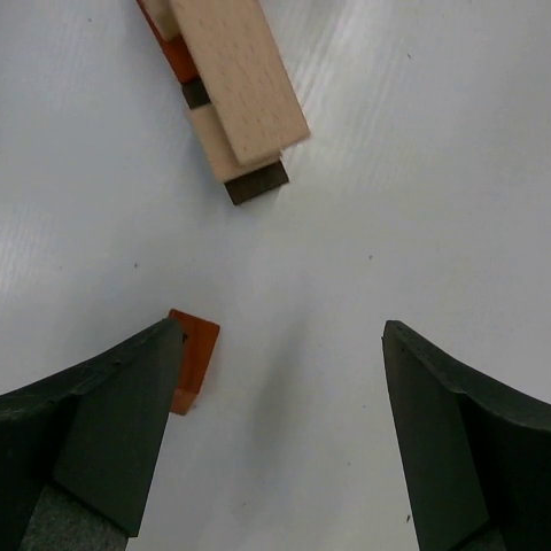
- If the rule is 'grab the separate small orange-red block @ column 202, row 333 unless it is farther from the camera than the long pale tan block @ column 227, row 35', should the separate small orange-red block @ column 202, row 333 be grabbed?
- no
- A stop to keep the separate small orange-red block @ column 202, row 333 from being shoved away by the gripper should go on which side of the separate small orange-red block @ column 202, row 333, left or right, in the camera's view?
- left
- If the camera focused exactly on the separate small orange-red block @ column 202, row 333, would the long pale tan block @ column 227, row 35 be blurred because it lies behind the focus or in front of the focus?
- in front of the focus
